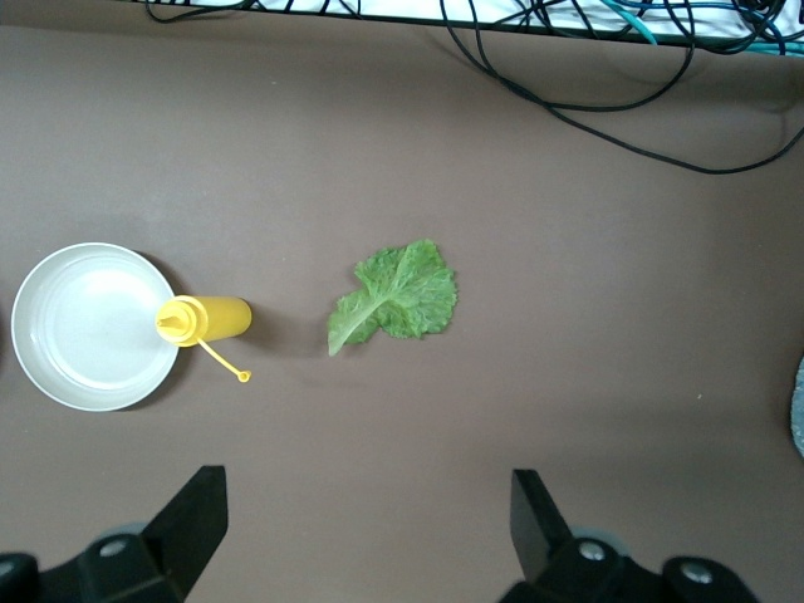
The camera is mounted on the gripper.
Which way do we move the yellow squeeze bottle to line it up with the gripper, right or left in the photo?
Right.
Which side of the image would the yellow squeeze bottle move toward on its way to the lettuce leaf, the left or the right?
Right.
